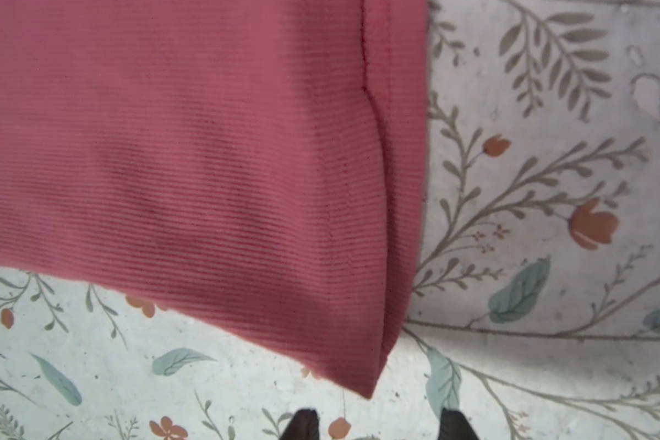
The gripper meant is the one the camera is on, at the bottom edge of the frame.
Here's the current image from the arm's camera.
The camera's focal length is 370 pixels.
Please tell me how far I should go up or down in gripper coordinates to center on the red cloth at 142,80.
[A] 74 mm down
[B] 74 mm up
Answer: B
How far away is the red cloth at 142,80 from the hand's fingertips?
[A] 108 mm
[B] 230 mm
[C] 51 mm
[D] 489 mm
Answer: A
